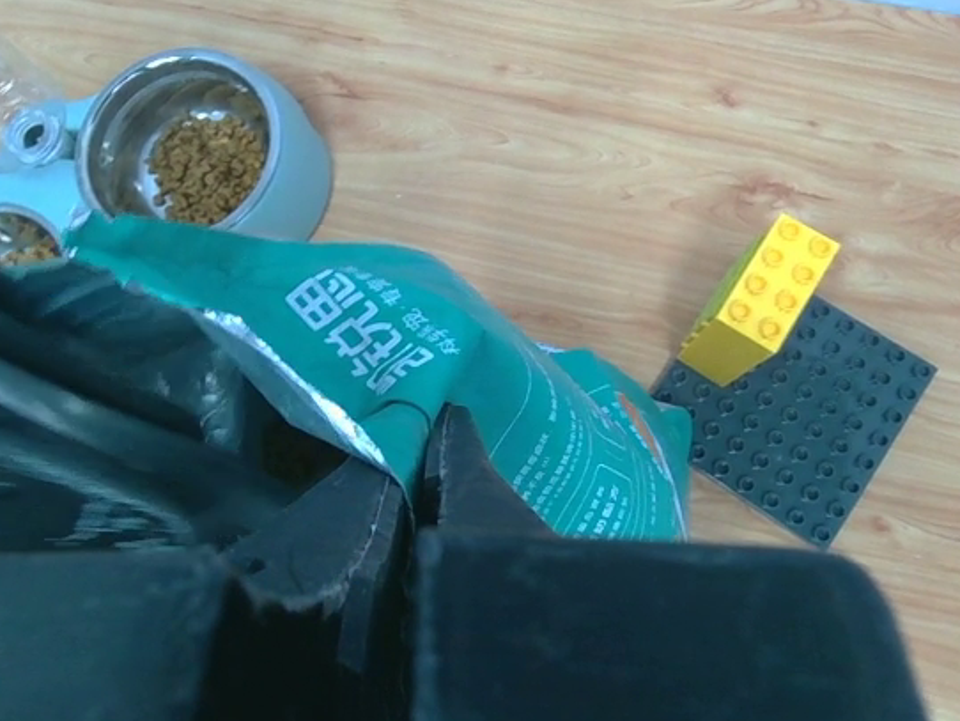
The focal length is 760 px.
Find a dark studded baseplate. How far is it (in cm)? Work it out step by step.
Position in the image: (796, 429)
Edge pixels: (730, 487), (838, 308)
Apparent span = √((838 - 730)² + (487 - 308)²) = 209 px
Real span ≈ 12.6 cm
Depth = focal length × real span / apparent span = 760 × 12.6 / 209 = 45.8 cm
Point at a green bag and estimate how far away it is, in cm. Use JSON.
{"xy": [358, 332], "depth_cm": 14.3}
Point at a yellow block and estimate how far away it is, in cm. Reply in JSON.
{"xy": [760, 300], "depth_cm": 36.1}
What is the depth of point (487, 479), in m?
0.101
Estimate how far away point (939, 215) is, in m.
0.468
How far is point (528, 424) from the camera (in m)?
0.159
